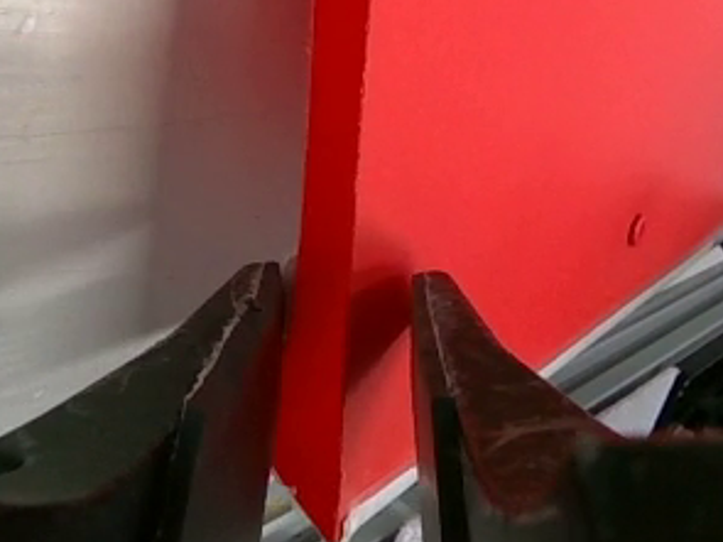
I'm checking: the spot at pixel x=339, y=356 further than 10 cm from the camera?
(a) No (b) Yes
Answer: (b)
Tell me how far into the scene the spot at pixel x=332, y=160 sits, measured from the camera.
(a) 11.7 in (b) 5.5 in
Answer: (b)
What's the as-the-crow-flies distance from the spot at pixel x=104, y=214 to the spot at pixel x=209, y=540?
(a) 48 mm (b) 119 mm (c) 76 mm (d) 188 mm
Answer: (c)
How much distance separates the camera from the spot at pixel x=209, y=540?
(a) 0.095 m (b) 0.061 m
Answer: (a)
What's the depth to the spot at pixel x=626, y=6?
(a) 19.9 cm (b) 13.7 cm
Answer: (a)
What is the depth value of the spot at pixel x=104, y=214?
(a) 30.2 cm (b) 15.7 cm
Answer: (b)
